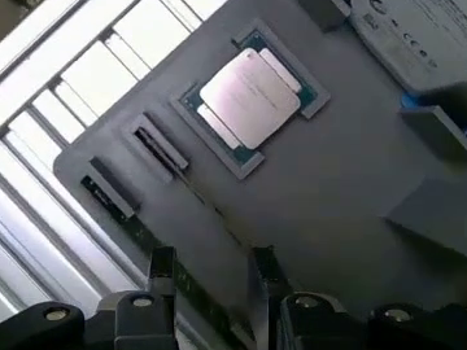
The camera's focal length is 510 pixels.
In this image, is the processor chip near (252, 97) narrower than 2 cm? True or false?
False
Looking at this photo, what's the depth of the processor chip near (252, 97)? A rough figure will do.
The camera is 26 cm from the processor chip near (252, 97).
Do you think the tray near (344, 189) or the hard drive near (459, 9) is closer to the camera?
The hard drive, it seems.
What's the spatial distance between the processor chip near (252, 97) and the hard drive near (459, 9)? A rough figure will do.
Roughly 10 cm.
